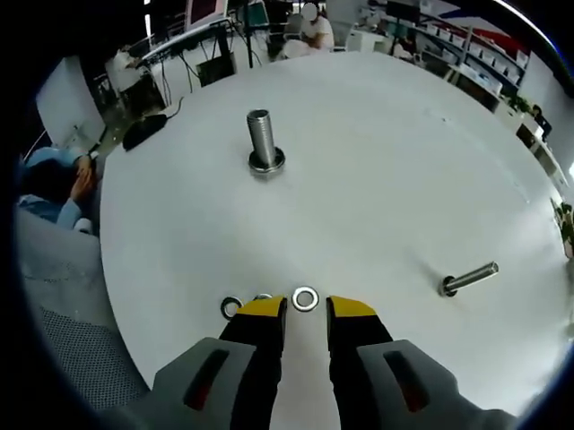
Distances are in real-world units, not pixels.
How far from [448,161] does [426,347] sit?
0.23 meters

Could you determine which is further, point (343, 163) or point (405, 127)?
point (405, 127)

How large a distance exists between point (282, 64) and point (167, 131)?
0.36 m

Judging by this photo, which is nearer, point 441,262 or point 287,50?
point 441,262

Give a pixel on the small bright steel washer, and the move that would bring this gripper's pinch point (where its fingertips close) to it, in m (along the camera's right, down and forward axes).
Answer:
(306, 298), offset (-0.007, 0.005, -0.002)

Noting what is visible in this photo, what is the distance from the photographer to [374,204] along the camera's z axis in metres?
0.17

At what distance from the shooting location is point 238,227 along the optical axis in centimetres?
15.7

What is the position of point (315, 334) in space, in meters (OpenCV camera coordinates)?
(0.011, 0.084, 0.112)

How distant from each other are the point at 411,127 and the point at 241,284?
0.999 feet

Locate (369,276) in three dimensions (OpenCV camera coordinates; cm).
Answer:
(5.3, 4.8, 13.2)

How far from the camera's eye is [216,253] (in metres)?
0.14

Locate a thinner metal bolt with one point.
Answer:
(470,279)

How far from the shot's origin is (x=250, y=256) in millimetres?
143

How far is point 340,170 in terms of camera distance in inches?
7.33

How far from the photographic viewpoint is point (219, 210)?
6.54 inches

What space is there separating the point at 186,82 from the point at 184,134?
1723 millimetres

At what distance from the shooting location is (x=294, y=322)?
11.7 centimetres

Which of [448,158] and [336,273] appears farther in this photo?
[448,158]

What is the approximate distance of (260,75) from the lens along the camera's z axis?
362 mm

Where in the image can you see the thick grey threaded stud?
(264,141)

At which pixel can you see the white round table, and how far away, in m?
(386, 171), 0.186 m

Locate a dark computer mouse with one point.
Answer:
(143, 131)
